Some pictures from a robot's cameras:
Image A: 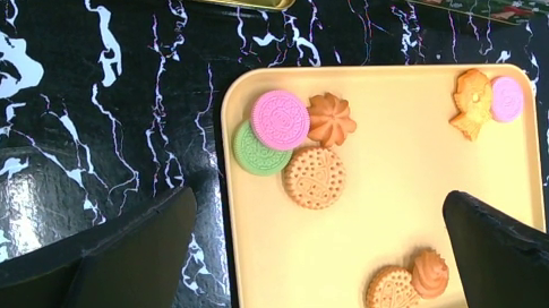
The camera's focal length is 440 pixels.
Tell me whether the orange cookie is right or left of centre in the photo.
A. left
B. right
B
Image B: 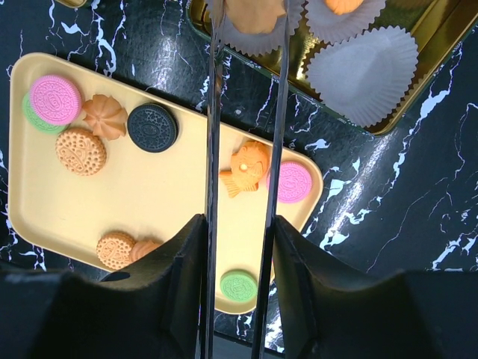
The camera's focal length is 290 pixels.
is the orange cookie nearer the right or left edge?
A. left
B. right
A
